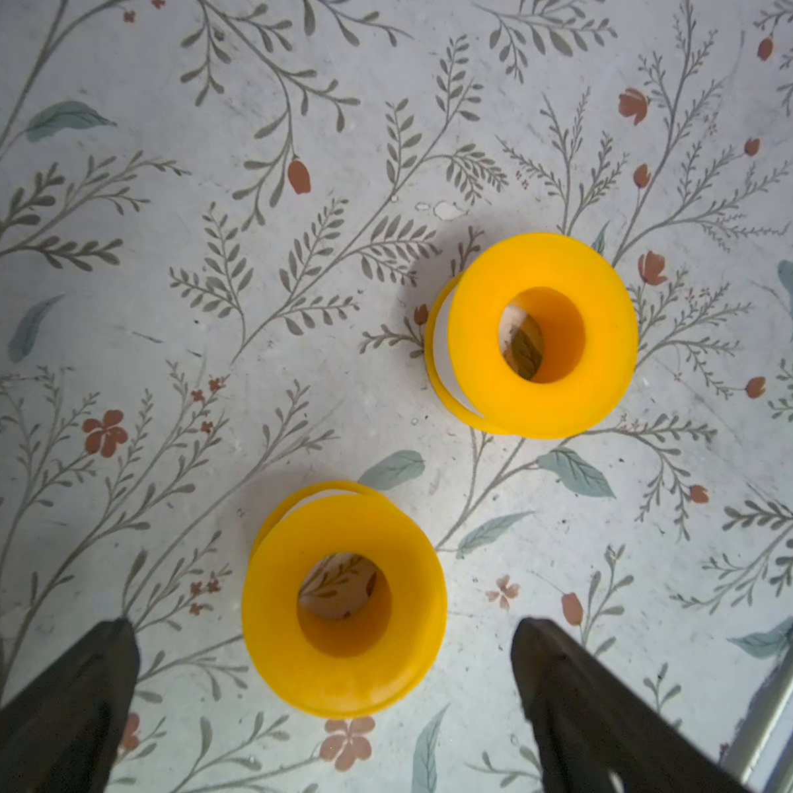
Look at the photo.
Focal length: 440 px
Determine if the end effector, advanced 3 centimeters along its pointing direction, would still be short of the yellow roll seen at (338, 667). No.
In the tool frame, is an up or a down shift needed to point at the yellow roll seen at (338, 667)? Down.
